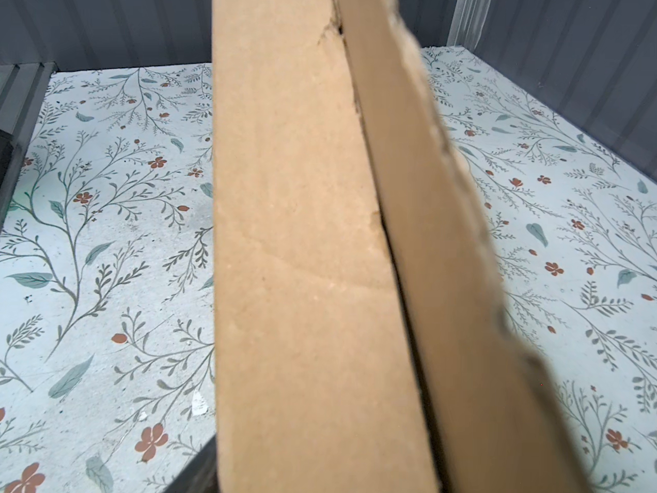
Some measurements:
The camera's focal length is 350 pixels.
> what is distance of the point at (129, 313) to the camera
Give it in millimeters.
roughly 278 millimeters
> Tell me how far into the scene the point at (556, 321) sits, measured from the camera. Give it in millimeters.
roughly 282 millimeters
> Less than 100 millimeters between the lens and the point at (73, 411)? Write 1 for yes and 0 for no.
0
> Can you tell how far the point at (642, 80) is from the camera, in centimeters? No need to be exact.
roughly 44 centimeters
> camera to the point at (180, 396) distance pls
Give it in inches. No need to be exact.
roughly 9 inches
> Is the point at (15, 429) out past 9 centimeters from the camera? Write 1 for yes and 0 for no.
1
